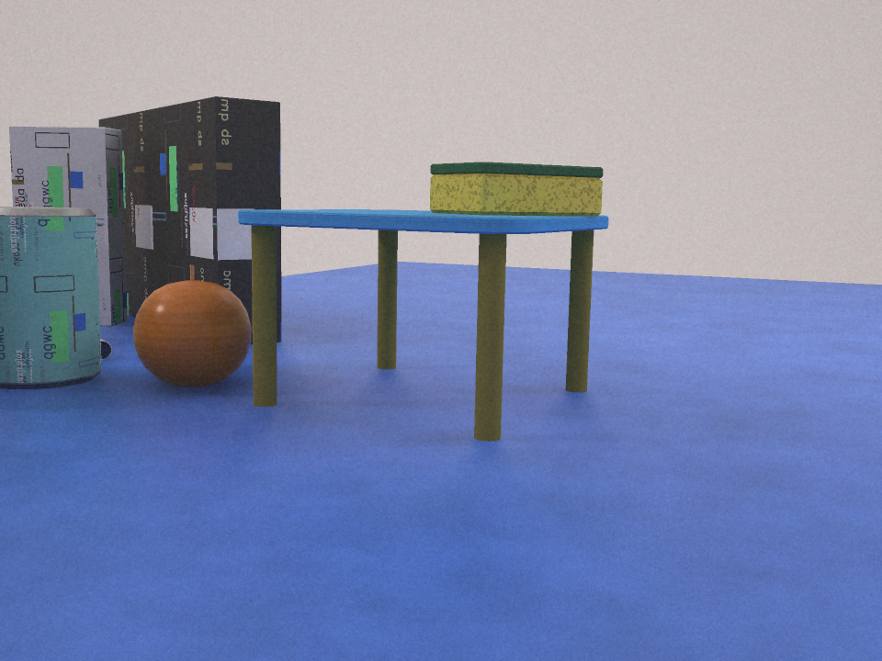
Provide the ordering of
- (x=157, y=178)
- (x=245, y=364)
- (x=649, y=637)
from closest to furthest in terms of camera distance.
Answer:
(x=649, y=637)
(x=245, y=364)
(x=157, y=178)

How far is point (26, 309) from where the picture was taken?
54.2cm

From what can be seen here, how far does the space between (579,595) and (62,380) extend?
39.6cm

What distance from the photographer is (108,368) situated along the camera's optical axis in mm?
624

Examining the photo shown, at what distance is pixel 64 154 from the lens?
80.1 cm

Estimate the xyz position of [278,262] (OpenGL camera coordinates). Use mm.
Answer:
(-133, 56, -740)

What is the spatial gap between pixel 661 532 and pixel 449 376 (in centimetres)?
29.7

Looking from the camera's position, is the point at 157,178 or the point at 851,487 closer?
the point at 851,487

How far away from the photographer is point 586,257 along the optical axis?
0.563m

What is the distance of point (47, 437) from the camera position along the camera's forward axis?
446 millimetres

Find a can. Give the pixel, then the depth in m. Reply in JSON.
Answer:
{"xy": [49, 297], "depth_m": 0.546}

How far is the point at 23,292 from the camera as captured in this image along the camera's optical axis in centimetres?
54.0

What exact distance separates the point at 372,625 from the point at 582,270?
1.141ft

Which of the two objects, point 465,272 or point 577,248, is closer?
point 577,248

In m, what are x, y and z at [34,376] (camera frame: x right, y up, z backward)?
(-0.247, -0.028, -0.549)

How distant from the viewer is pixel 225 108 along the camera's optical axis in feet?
2.286

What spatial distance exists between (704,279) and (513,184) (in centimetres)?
104.9

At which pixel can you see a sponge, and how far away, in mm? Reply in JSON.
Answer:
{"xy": [515, 189], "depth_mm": 489}

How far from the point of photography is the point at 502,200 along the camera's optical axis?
19.11 inches
